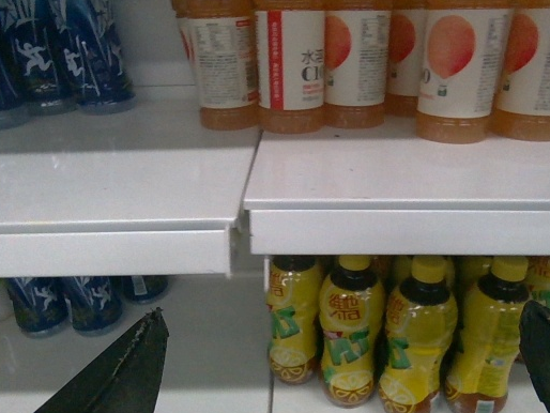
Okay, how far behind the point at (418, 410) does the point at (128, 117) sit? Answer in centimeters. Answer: roughly 8.6 cm
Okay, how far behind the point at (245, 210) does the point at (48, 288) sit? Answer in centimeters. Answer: roughly 32.2 cm
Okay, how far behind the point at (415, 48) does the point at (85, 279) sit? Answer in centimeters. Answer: roughly 15.2 cm
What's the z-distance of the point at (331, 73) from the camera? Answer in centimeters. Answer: roughly 40.7 cm
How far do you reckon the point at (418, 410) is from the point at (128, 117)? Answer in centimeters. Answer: roughly 46.0 cm
